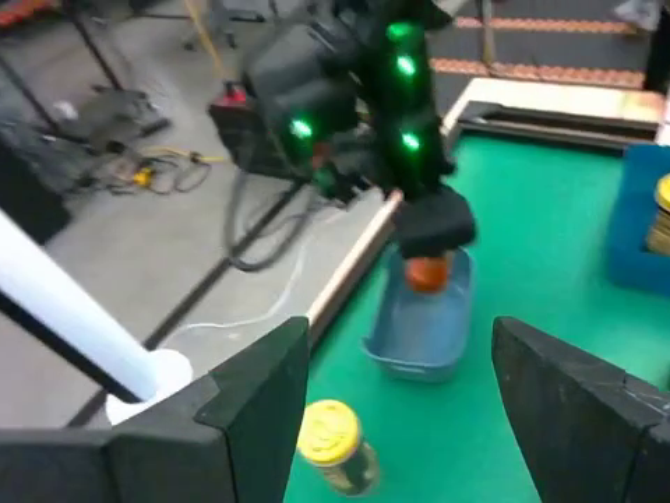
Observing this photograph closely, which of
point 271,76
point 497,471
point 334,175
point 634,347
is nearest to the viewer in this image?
point 271,76

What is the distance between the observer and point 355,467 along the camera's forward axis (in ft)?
1.218

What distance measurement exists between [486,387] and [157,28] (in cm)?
496.9

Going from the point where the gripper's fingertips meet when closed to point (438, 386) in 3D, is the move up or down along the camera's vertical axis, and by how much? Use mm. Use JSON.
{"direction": "down", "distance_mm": 122}

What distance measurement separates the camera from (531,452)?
84 millimetres

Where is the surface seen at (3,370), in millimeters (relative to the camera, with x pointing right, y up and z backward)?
(-1313, -475, -1854)

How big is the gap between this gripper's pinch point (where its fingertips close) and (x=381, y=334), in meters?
0.404

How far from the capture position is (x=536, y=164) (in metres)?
0.657

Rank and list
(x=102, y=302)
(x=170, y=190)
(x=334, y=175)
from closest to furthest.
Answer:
(x=334, y=175) → (x=102, y=302) → (x=170, y=190)

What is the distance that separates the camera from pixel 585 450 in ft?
0.218

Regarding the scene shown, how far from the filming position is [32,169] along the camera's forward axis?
7.477 ft

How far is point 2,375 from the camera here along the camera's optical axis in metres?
1.836

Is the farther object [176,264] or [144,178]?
[144,178]

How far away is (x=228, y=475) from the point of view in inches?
2.37

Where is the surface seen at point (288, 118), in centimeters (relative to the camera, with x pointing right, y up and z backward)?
(-3.1, 9.0, -30.9)

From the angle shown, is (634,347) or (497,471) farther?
(634,347)

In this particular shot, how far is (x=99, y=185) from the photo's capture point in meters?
2.671

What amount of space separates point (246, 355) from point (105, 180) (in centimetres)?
294.1

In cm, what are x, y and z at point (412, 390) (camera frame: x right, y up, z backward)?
(8.3, -14.7, -47.3)

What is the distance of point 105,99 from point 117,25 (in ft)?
7.332

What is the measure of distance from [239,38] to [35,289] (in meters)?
3.127

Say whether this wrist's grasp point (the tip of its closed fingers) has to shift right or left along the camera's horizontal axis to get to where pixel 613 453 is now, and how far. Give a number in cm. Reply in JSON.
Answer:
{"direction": "right", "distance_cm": 2.2}

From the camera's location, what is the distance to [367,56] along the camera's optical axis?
0.299 meters

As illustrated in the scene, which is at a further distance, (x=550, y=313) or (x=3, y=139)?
(x=3, y=139)

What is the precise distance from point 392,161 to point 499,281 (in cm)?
25.6

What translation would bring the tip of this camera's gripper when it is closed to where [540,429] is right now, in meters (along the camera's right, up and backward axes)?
(0.021, -0.013, 0.029)
